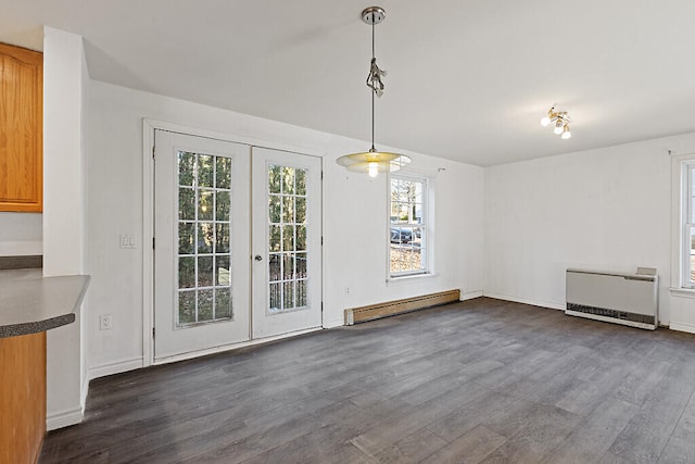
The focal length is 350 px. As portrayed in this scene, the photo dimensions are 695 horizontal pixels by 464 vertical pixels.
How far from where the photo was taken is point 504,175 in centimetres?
639

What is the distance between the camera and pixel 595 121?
395 cm

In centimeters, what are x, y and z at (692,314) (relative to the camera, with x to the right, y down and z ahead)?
(433, 104, 440)

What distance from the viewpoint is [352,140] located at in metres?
4.78

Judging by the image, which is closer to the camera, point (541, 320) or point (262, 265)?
point (262, 265)

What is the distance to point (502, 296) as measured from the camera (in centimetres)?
642

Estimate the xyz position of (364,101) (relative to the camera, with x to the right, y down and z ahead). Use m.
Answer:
(0.16, -1.27, 3.40)

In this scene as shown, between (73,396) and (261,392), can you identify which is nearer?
(73,396)

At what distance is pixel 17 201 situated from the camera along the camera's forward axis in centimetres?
223

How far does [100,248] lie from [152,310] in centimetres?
70

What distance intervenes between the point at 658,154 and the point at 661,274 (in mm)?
1592

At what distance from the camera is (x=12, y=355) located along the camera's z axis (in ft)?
4.80

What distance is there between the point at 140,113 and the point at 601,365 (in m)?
4.90

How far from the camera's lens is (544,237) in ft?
19.1

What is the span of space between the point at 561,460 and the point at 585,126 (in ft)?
12.2

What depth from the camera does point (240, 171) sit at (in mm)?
3732

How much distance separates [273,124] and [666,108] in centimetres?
409

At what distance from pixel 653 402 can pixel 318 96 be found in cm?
366

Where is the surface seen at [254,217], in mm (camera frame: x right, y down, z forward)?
(-1016, -155, 3832)

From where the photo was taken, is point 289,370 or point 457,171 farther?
point 457,171

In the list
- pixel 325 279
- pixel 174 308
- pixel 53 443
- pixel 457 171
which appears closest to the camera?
pixel 53 443

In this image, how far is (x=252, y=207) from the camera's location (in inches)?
150

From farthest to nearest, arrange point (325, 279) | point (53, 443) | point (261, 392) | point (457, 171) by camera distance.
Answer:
point (457, 171) → point (325, 279) → point (261, 392) → point (53, 443)
